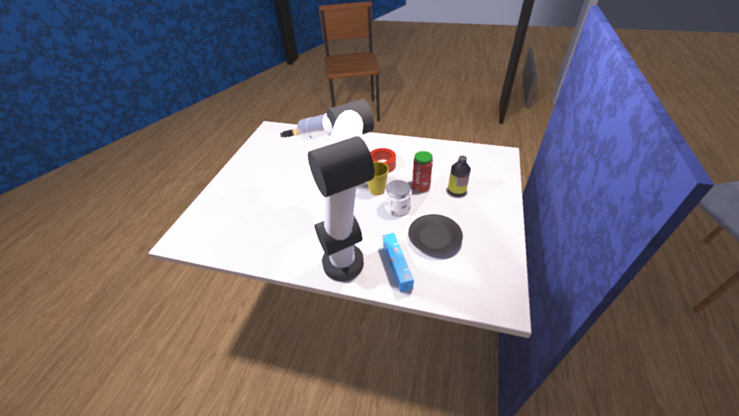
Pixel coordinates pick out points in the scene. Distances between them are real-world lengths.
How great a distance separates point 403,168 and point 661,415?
4.744ft

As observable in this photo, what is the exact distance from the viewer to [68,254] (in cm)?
215.8

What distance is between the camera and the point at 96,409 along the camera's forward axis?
1.520m

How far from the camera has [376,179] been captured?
47.31 inches

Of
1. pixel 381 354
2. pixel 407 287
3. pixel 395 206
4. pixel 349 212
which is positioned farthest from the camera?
pixel 381 354

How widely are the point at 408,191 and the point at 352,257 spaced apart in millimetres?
295

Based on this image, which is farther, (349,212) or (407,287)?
(407,287)

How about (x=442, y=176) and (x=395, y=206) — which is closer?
(x=395, y=206)

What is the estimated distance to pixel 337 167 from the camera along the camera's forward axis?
64.3cm

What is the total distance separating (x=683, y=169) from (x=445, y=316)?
60.1cm

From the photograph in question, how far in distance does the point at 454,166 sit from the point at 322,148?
0.656 m

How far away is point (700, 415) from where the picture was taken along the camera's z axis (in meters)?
1.402

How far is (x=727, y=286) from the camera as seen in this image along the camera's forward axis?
154.1 cm

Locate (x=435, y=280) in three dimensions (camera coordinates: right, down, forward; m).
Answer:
(0.190, 0.209, 1.007)

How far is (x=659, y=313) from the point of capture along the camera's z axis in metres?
1.715

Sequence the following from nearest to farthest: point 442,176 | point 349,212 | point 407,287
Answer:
point 349,212, point 407,287, point 442,176

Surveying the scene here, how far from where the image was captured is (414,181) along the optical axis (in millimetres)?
1246

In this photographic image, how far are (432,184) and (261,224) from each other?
0.633 m

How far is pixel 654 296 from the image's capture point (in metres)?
1.779

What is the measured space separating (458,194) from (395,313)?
2.683 ft

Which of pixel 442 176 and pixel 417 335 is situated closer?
pixel 442 176

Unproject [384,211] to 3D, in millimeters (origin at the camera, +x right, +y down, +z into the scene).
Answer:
(53, 13, 1211)

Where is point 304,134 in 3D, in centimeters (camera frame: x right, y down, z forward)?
(-19.6, -22.1, 105.0)
